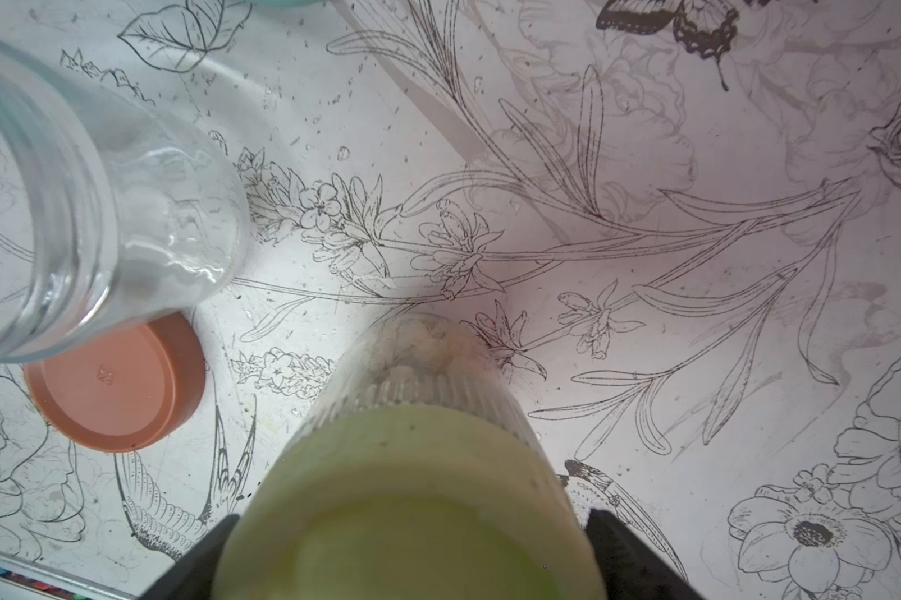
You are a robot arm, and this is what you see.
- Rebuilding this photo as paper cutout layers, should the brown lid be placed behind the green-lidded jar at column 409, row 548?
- yes
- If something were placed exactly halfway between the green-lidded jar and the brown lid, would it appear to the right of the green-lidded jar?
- no
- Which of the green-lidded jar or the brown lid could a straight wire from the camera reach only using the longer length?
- the brown lid
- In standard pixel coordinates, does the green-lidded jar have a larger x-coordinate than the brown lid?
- yes
